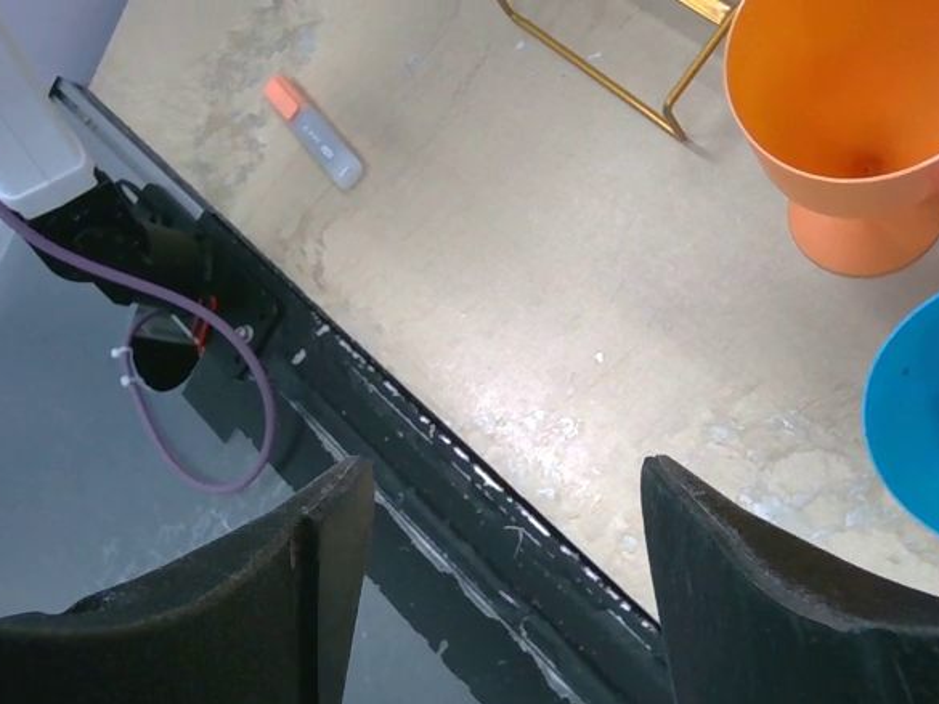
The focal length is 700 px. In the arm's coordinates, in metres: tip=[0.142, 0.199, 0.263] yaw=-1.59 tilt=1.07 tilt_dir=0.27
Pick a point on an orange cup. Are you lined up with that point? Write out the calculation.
Orange cup: at (872, 80)
Going straight down, the gripper lands at: (731, 464)
Gap right in the picture ≈ 0.077 m
Gap up in the picture ≈ 0.147 m
Picture right, in the arm's axes = (cos(yaw), sin(yaw)) = (cos(-1.59), sin(-1.59)) = (-0.019, -1.000)
Picture up, in the arm's axes = (-sin(yaw), cos(yaw)) = (1.000, -0.019)
Move = gap right × picture right + gap up × picture up = 0.077 × (-0.019, -1.000) + 0.147 × (1.000, -0.019) = (0.146, -0.080) m
Target = tip + move = (0.142, 0.199) + (0.146, -0.080) = (0.288, 0.119) m
Length of the move = √(0.146² + (-0.080)²) = 0.166 m
Lined up (within 0.02 m)? 0.166 ≥ 0.02, so no
